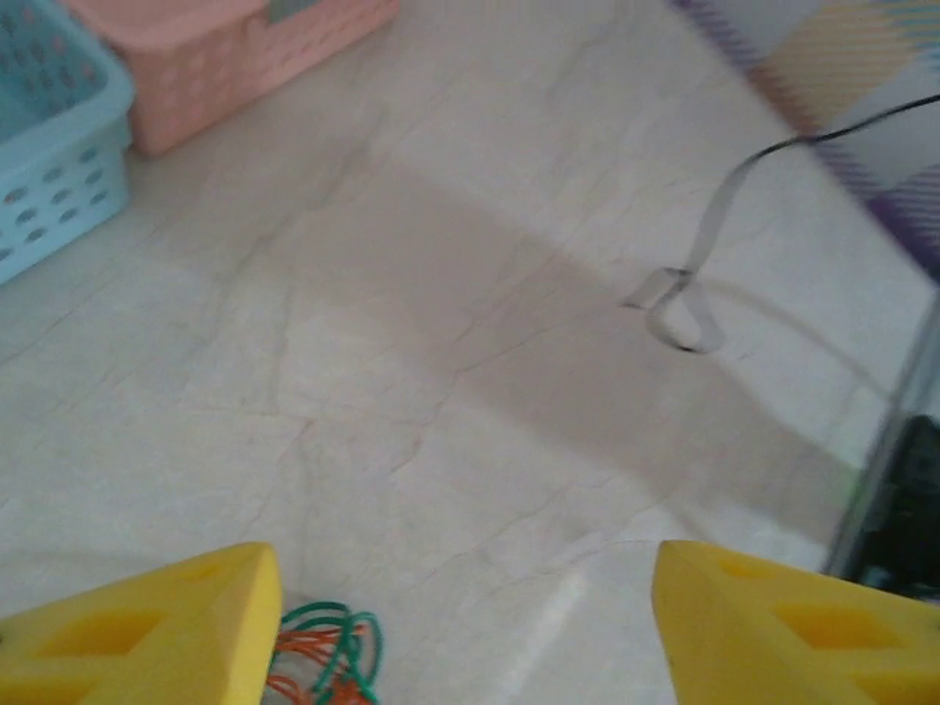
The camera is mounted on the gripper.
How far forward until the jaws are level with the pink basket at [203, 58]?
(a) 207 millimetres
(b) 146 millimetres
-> (a)
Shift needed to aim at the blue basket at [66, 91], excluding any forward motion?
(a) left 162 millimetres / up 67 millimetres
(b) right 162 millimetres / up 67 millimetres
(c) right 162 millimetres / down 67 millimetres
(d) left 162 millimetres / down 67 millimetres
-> (a)
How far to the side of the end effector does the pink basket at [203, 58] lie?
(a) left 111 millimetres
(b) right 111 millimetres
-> (a)
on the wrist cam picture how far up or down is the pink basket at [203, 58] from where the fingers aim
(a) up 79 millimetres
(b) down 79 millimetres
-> (a)
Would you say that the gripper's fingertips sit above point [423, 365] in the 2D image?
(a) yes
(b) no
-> (b)
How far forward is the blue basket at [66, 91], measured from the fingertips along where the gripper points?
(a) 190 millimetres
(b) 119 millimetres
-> (a)
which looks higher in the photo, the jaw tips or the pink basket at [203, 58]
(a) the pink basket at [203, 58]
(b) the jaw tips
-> (a)
